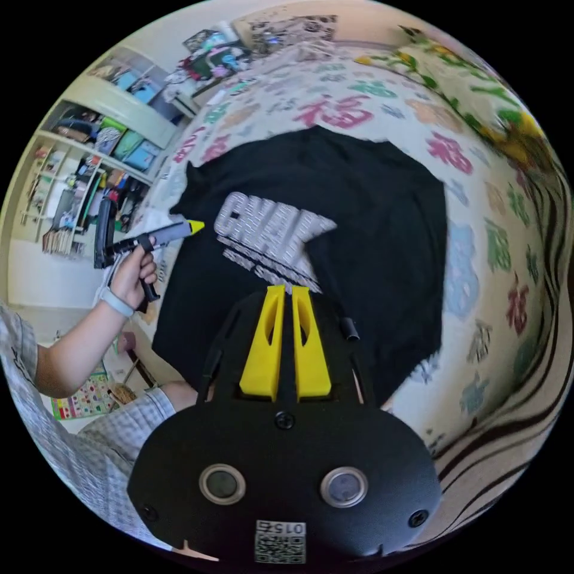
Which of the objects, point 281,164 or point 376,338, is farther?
point 281,164

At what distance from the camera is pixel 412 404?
199mm

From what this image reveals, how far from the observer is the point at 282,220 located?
30.3 cm

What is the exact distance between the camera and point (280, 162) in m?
0.315

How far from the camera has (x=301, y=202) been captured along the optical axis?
291 mm

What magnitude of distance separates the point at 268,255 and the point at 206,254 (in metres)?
0.165

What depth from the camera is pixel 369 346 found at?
236mm

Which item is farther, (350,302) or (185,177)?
(185,177)

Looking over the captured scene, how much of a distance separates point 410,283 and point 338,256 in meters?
0.124

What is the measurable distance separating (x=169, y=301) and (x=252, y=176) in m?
0.392

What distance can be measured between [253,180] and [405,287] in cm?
37.6

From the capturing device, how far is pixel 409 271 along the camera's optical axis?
0.720ft

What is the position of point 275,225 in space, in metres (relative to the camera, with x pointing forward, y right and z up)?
(0.307, -0.017, 0.125)

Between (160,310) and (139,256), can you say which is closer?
(139,256)

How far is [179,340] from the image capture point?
15.29 inches

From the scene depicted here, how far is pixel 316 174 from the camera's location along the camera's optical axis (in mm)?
283

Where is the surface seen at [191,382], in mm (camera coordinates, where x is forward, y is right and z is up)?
(374, -255, -249)

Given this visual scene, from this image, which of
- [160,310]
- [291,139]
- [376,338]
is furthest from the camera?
[160,310]

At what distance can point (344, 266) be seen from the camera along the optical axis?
258mm

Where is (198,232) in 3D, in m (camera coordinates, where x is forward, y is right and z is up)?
(0.380, -0.219, 0.147)

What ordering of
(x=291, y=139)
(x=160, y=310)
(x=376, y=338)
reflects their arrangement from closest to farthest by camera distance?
(x=376, y=338) → (x=291, y=139) → (x=160, y=310)

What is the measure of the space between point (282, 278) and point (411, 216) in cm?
25.1

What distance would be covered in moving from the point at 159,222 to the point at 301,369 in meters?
0.627
